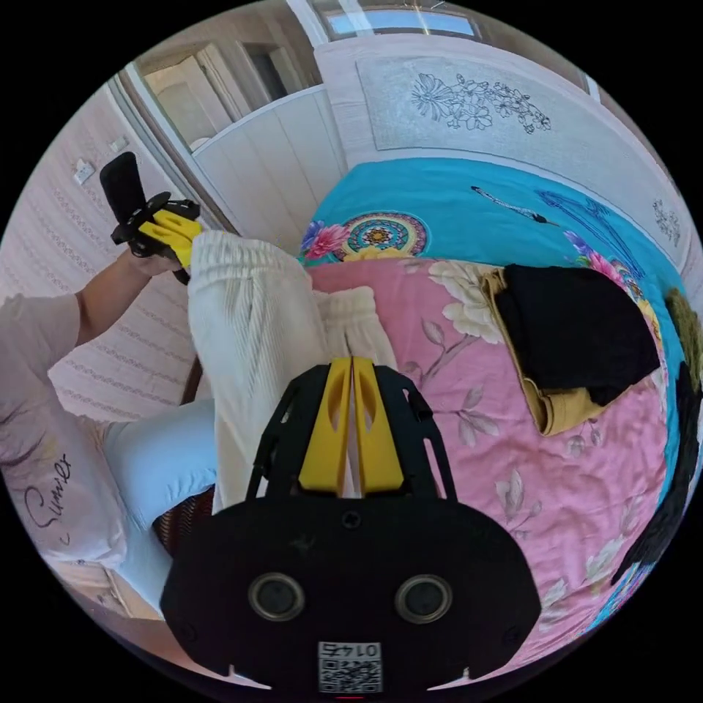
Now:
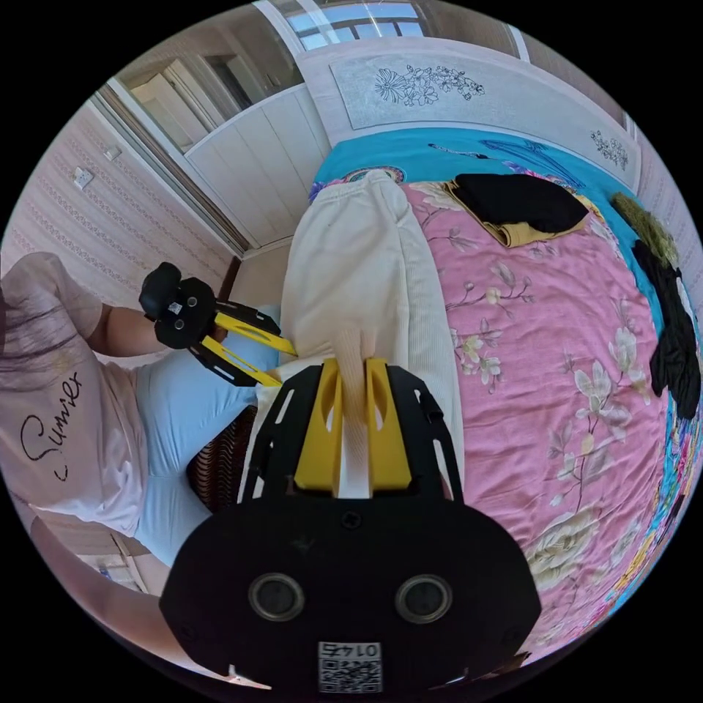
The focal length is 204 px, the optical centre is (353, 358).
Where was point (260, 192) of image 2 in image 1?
[271, 208]
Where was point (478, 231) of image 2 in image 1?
[509, 396]
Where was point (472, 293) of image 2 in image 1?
hidden
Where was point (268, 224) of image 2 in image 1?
[278, 242]
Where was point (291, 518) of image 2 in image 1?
on the gripper
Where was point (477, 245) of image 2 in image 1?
[497, 430]
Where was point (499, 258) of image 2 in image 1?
[517, 460]
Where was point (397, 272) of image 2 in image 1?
hidden
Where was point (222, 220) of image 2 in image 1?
[232, 229]
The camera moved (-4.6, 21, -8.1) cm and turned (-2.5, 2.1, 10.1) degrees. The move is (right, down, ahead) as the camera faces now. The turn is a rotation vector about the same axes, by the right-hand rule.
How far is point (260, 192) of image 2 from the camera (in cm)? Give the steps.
Match in image 1: (271, 208)
Lens distortion: too large to triangulate
Depth by eye ≈ 79.5 cm
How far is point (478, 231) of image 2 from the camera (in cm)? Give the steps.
Match in image 1: (509, 396)
Lens distortion: too large to triangulate
Depth by eye ≈ 25.9 cm
